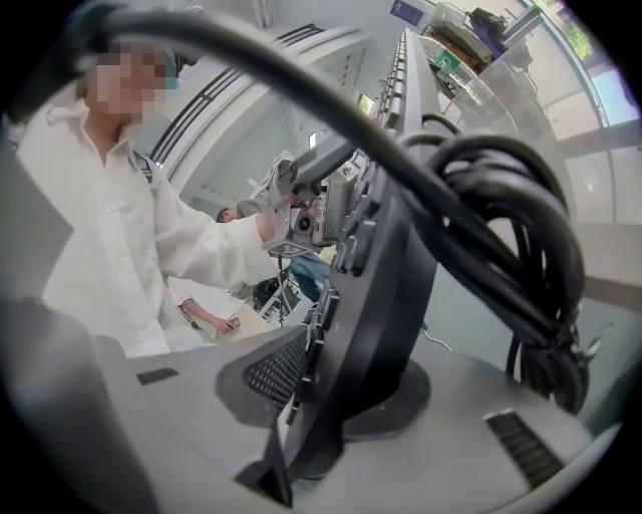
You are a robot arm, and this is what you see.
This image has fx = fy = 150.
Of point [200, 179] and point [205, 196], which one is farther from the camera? Point [205, 196]
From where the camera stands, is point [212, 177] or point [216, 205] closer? Point [212, 177]
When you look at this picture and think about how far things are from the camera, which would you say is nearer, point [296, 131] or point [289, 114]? Point [289, 114]
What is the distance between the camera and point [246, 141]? 2.04 meters
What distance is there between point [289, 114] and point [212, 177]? 1.70 meters
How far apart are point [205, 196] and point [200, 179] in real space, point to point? 0.41 meters
